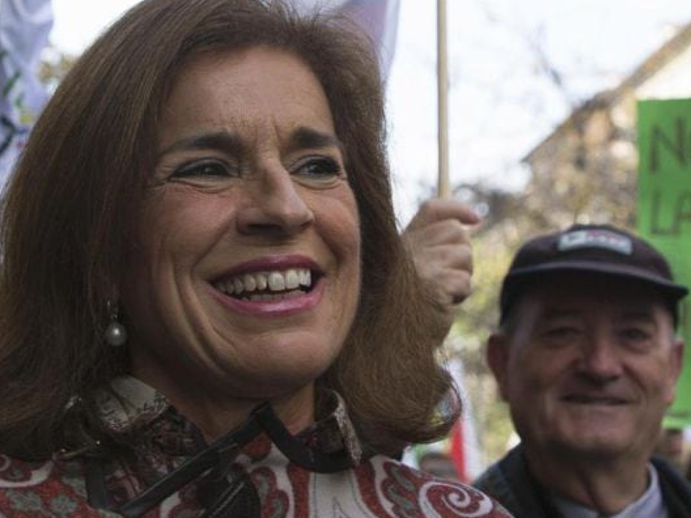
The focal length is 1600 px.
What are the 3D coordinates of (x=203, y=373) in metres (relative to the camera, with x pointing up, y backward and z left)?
(-0.16, -2.20, 0.20)

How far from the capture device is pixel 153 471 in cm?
216

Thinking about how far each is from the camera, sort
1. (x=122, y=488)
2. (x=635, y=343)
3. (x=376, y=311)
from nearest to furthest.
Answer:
1. (x=122, y=488)
2. (x=376, y=311)
3. (x=635, y=343)

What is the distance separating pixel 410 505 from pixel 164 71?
2.34ft

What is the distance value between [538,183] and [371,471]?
721 inches

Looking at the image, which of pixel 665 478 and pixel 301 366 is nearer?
pixel 301 366

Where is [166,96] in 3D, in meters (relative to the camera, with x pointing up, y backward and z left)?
(0.23, -2.25, 0.25)

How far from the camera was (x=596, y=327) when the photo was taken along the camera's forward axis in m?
3.57

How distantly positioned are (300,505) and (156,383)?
0.27 metres

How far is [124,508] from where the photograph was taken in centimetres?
210

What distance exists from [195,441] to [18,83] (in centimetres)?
394

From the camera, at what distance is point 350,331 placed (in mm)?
2509

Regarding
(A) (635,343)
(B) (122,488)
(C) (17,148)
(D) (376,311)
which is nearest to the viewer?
(B) (122,488)

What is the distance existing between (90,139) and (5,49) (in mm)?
3828

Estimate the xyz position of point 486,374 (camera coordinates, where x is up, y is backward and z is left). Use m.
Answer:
(-1.88, -26.00, -2.29)

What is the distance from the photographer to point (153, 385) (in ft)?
7.43

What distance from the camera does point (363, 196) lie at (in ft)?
8.29

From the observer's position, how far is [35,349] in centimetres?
231

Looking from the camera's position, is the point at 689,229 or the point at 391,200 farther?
the point at 689,229

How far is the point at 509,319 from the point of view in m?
3.73

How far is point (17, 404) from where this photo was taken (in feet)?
7.31

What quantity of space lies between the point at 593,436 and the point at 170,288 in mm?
1561

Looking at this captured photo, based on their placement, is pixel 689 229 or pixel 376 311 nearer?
pixel 376 311
